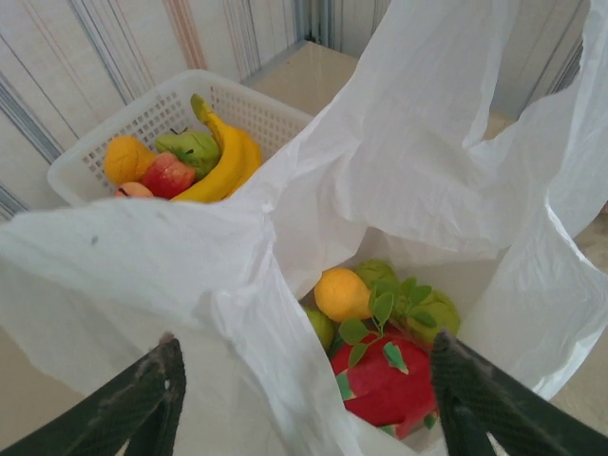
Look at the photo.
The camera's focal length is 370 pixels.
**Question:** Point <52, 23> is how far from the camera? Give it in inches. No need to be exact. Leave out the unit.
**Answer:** 17

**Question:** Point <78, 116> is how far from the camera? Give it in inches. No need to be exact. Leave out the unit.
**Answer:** 20

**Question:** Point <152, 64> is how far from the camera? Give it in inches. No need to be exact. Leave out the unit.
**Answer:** 22

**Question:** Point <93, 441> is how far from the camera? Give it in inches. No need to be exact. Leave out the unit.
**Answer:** 2

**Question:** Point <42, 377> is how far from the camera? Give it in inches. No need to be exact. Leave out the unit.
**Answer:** 16

